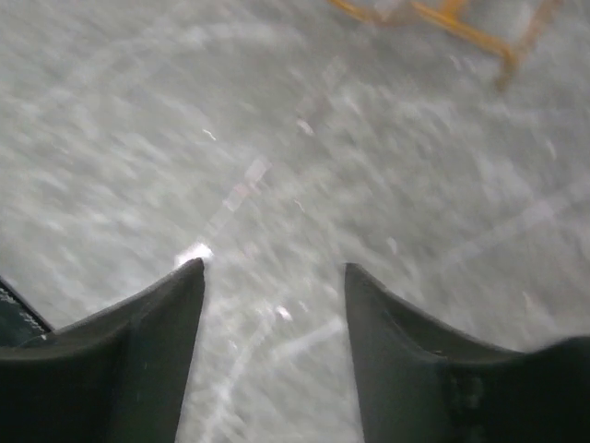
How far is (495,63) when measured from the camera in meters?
0.30

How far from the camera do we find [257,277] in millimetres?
306

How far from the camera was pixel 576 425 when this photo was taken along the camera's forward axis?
0.04 m

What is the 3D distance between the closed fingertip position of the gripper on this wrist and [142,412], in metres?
0.07

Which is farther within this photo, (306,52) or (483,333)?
(306,52)

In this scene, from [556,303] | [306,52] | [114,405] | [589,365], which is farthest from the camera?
[306,52]

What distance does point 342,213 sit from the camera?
30.2cm

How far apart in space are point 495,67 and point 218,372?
1.012 ft

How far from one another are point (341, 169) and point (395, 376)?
22.7 centimetres

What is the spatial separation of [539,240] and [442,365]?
10.52 inches

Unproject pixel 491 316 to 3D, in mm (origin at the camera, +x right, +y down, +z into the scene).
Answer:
(139, 67, 283)

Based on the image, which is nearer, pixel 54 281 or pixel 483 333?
pixel 483 333

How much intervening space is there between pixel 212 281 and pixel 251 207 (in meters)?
0.07

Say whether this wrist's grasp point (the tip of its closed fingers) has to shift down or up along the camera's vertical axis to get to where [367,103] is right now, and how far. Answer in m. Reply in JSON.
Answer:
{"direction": "up", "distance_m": 0.108}

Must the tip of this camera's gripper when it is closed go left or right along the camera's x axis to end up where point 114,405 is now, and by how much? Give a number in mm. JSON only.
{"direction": "left", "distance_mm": 28}

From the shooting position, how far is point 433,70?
0.30 metres

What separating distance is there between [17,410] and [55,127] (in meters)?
0.35

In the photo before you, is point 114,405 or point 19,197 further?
point 19,197

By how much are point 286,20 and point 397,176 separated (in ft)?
0.51

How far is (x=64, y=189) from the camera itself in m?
0.33

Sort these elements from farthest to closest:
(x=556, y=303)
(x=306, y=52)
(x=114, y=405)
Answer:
(x=306, y=52), (x=556, y=303), (x=114, y=405)

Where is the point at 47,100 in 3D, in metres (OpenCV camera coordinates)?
(-0.216, -0.106, 0.341)

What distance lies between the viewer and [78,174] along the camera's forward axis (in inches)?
13.06

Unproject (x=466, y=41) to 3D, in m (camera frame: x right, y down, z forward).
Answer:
(0.129, -0.136, 0.301)

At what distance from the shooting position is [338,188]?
30.4cm

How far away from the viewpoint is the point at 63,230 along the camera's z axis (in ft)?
1.08

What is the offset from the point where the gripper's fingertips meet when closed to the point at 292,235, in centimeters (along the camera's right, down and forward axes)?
(0.6, -0.7, 15.6)
